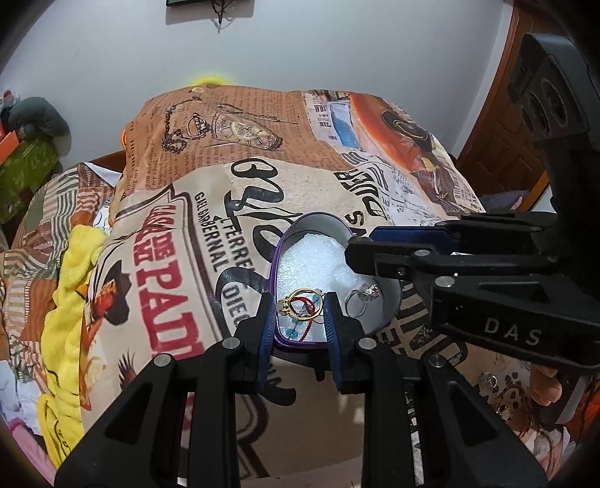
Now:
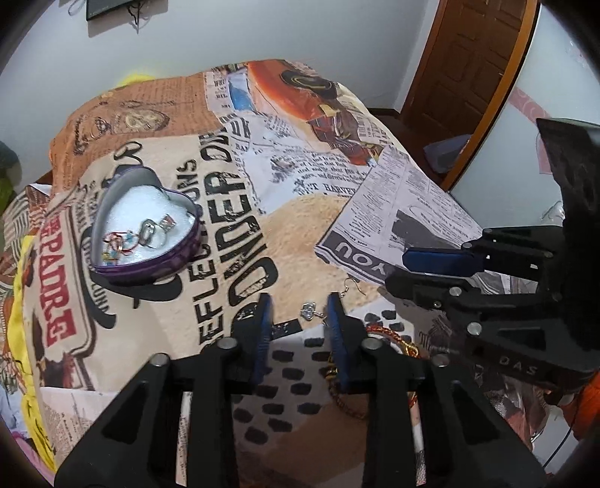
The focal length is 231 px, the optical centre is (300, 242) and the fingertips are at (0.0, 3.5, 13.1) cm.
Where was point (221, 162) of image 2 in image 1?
[383, 220]
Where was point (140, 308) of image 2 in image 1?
[325, 380]
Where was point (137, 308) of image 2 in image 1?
[322, 381]
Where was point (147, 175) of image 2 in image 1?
[336, 226]
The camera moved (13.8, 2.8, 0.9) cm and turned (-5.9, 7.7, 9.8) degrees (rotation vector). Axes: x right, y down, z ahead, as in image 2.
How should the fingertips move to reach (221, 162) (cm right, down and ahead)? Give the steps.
Same point in image 1: (383, 220)
Lens distortion: too large to triangulate
Depth by eye ≈ 23.4 cm
Right of the camera ≈ -8.8 cm
Down from the camera ≈ -8.8 cm
Offset = (right, down, depth) - fingertips = (-8.8, -8.8, 23.4) - (0.0, 3.5, 13.1) = (-8.8, -12.3, 10.3) cm
Would closing now pinch that exact spot? no
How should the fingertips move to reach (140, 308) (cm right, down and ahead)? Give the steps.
Same point in image 1: (325, 380)
Lens distortion: too large to triangulate
Depth by eye ≈ 14.3 cm
Right of the camera ≈ -12.5 cm
Down from the camera ≈ 5.1 cm
Offset = (right, down, depth) - fingertips = (-12.5, 5.1, 14.3) - (0.0, 3.5, 13.1) = (-12.5, 1.6, 1.2) cm
Would closing now pinch that exact spot? no
